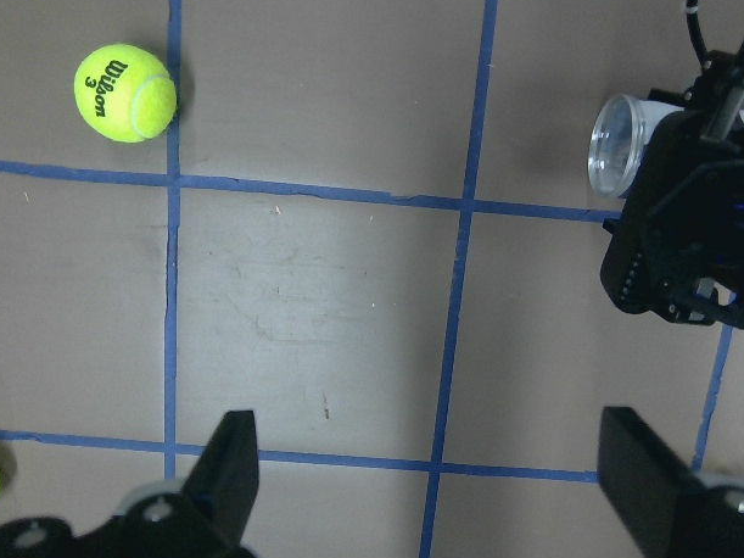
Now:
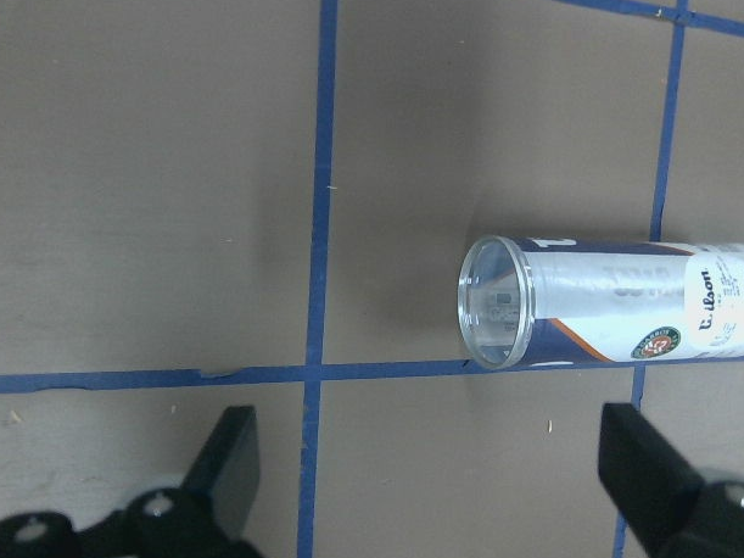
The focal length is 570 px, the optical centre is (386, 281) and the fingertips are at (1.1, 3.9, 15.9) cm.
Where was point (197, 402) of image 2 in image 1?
[386, 215]
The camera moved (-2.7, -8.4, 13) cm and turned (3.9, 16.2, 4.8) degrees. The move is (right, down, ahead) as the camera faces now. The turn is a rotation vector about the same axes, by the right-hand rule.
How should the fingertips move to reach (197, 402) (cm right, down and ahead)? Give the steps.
In image 1: (386, 215)
Lens distortion: small
Corrected for the turn = (386, 215) rotated by (-3.9, -16.2, -4.8) degrees = (217, 260)
Disparity in y = 260 − 402 = -142 px
Pixels from centre = 260 − 281 = -21 px
Depth = (focal length × move down − pixels from centre × move ahead) / disparity = (570 × (-8.4) − (-21) × 13) / (-142) = (-4788 − (-273)) / (-142) = -4515 / (-142) = 31.8 cm
Right of the camera = (x − centre x) × depth / focal length = (197 − 386) × 31.8 / 570 = -10.5 cm
Down from the camera = (y − centre y) × depth / focal length = (402 − 281) × 31.8 / 570 = 6.8 cm
From the fingertips = (right, down, depth) − fingertips = (-10.5, 6.8, 31.8) − (1.1, 3.9, 15.9) = (-11.6, 2.9, 15.9) cm
Between the fingers? no
